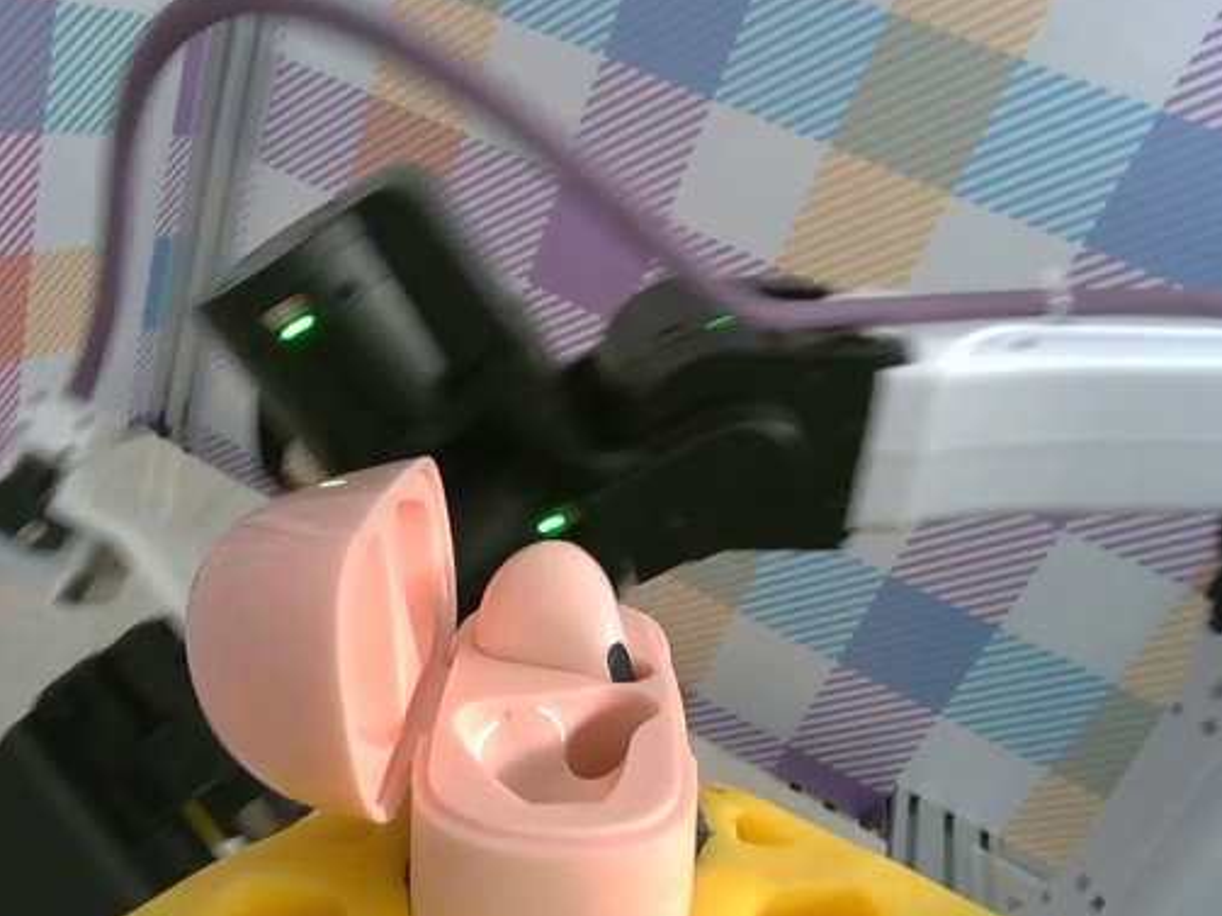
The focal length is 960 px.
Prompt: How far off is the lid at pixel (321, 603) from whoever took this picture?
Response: About 0.07 meters

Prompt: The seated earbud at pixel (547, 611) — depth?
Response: About 0.08 meters

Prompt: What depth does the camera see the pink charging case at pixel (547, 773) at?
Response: About 0.07 meters

